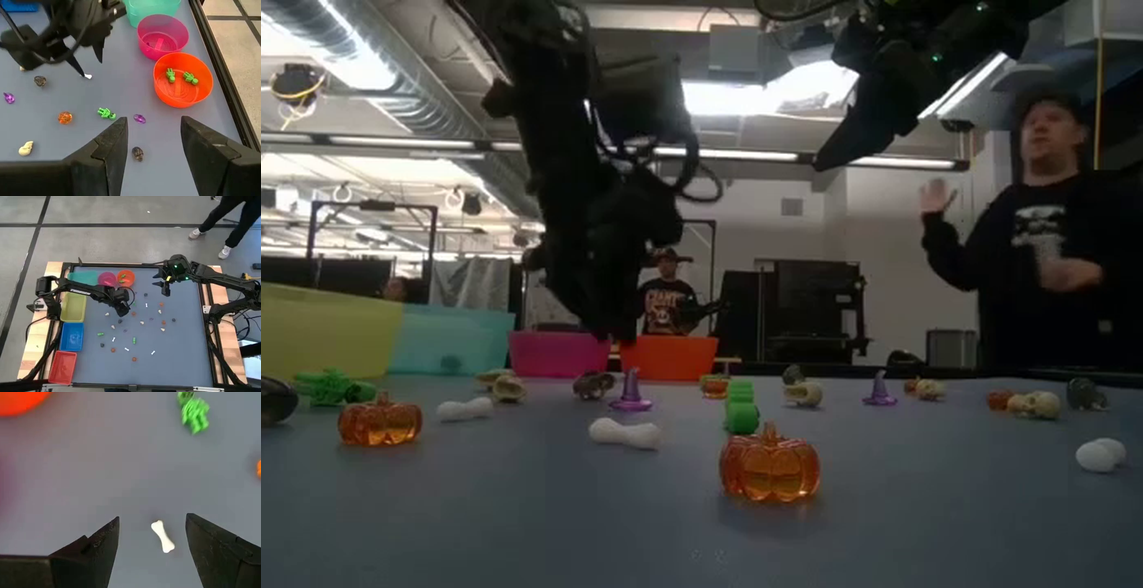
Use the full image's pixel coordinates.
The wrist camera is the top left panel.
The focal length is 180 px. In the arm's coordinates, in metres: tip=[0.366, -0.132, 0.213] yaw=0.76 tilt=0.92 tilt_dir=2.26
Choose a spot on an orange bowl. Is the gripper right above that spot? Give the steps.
Orange bowl: pixel (182, 79)
Spot straight below the gripper: (130, 176)
Gap right in the picture ≈ 0.108 m
Gap up in the picture ≈ 0.198 m
Picture right, in the arm's axes = (cos(yaw), sin(yaw)) = (cos(0.76), sin(0.76)) = (0.725, 0.689)
Picture up, in the arm's axes = (-sin(yaw), cos(yaw)) = (-0.689, 0.725)
Move = gap right × picture right + gap up × picture up = 0.108 × (0.725, 0.689) + 0.198 × (-0.689, 0.725) = (-0.058, 0.218) m
Target = tip + move = (0.366, -0.132) + (-0.058, 0.218) = (0.308, 0.086) m
Distance to move = √((-0.058)² + 0.218²) = 0.226 m
Lined up (within 0.02 m)? 0.226 ≥ 0.02, so no
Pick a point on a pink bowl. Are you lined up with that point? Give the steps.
Pink bowl: pixel (163, 35)
Spot straight below the gripper: (130, 176)
Gap right in the picture ≈ 0.074 m
Gap up in the picture ≈ 0.329 m
Picture right, in the arm's axes = (cos(yaw), sin(yaw)) = (cos(0.76), sin(0.76)) = (0.725, 0.689)
Picture up, in the arm's axes = (-sin(yaw), cos(yaw)) = (-0.689, 0.725)
Move = gap right × picture right + gap up × picture up = 0.074 × (0.725, 0.689) + 0.329 × (-0.689, 0.725) = (-0.173, 0.290) m
Target = tip + move = (0.366, -0.132) + (-0.173, 0.290) = (0.193, 0.158) m
Distance to move = √((-0.173)² + 0.290²) = 0.338 m
Lined up (within 0.02 m)? 0.338 ≥ 0.02, so no
